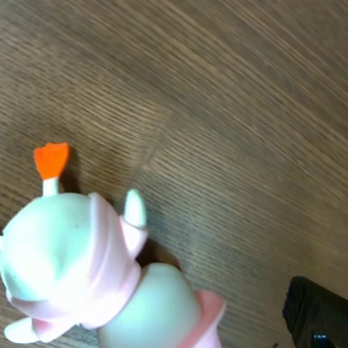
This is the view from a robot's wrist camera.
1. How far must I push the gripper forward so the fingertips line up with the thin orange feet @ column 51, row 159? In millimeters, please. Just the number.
56
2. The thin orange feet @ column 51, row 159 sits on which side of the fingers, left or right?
left
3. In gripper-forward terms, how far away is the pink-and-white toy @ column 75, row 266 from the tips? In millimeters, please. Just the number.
15
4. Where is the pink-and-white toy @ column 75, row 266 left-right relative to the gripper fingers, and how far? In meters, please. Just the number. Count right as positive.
-0.022
